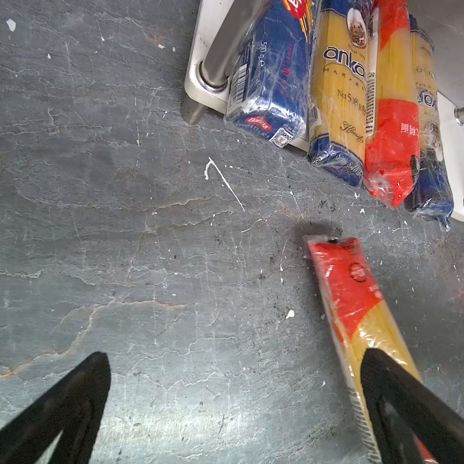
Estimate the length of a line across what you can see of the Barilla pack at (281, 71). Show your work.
Physical size ≈ 6.4 cm
Opposite edges: (235, 67), (309, 74)
Apparent size = √((309 - 235)² + (74 - 67)²) = 74 px
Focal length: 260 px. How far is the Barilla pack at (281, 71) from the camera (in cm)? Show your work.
Distance from the camera = focal length × physical size / apparent size = 260 × 6.4 / 74 = 22.5 cm
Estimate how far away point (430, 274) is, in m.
0.461
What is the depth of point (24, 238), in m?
0.206
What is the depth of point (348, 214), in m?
0.384
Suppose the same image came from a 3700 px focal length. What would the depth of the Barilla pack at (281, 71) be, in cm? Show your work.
Distance from the camera = focal length × physical size / apparent size = 3700 × 6.4 / 74 = 320.0 cm
